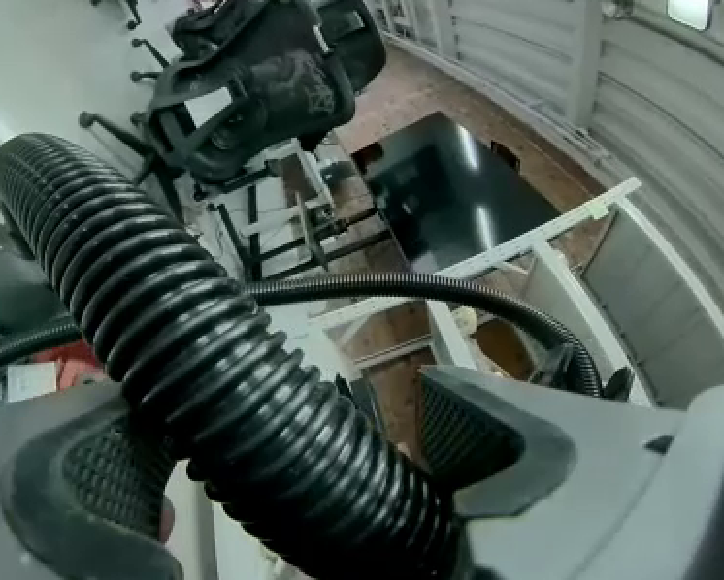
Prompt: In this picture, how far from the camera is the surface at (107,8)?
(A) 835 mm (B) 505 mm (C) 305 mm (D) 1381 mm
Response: A

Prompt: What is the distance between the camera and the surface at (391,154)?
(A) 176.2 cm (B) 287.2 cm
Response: A

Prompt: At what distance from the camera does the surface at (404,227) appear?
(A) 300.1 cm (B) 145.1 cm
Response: B

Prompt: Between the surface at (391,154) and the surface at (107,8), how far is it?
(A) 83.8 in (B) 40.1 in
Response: A

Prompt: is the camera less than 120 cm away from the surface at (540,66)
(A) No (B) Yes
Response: A

